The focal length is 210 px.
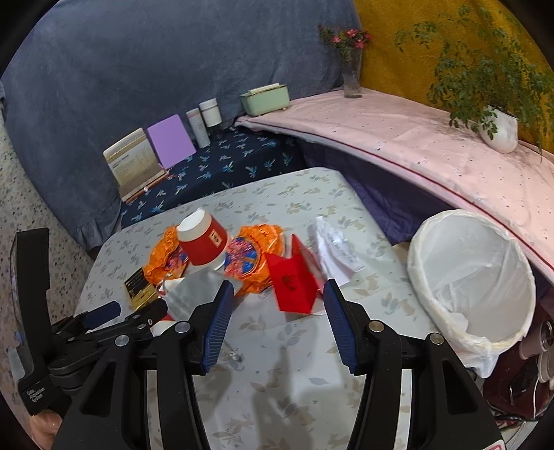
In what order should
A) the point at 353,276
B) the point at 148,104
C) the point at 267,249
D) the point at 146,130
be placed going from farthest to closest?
1. the point at 146,130
2. the point at 148,104
3. the point at 267,249
4. the point at 353,276

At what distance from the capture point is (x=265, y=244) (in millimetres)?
305

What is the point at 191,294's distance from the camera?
0.815 feet

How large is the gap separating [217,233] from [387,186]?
1.731ft

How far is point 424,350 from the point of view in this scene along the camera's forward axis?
0.062 m

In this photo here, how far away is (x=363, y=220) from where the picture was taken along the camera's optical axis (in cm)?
33.1

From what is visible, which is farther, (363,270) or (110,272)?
(110,272)

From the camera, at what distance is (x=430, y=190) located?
337mm

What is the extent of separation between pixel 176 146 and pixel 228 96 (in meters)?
0.338

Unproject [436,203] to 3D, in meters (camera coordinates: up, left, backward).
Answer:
(0.077, -0.408, -0.442)

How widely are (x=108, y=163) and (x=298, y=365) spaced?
96.8 cm

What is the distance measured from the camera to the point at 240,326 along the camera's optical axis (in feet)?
0.811

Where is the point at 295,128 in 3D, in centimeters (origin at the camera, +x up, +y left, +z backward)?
(32.8, -5.4, -61.9)

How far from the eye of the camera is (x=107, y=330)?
0.307ft

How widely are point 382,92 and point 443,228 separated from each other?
1011mm

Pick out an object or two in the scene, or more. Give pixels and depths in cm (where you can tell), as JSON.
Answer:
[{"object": "pink-covered shelf", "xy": [433, 149], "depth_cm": 40.1}, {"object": "white-lined bin", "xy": [474, 273]}, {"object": "red envelope", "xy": [294, 284], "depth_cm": 26.3}, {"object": "potted plant", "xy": [499, 128]}]

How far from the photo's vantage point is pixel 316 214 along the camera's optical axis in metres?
0.364

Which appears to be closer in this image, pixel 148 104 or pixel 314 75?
pixel 148 104
